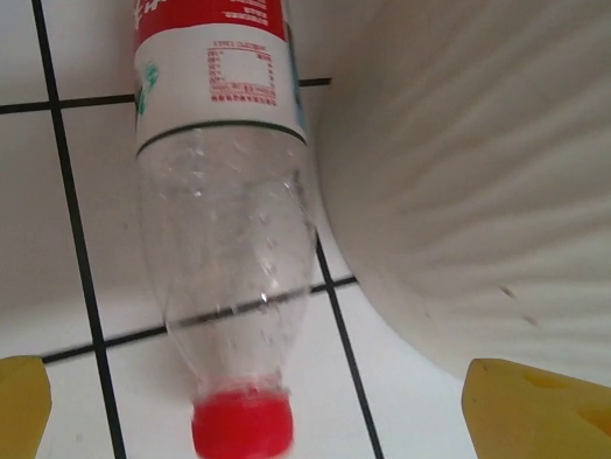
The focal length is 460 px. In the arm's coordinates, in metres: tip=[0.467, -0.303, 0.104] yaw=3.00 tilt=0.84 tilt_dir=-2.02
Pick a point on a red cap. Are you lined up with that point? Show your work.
Red cap: pixel (243, 426)
Spot straight below the gripper: (197, 375)
Error right in the picture ~ 0.013 m
Error up in the picture ~ -0.014 m
Picture right, in the arm's axes = (cos(yaw), sin(yaw)) = (cos(3.00), sin(3.00)) = (-0.990, 0.141)
Picture up, in the arm's axes = (-sin(yaw), cos(yaw)) = (-0.141, -0.990)
Move = error right * picture right + error up * picture up = 0.013 * (-0.990, 0.141) + (-0.014) * (-0.141, -0.990) = (-0.011, 0.016) m
Target = tip + move = (0.467, -0.303) + (-0.011, 0.016) = (0.456, -0.287) m
Length of the move = sqrt((-0.011)**2 + 0.016**2) = 0.019 m
Lined up (within 0.02 m)? 0.019 < 0.02, so yes
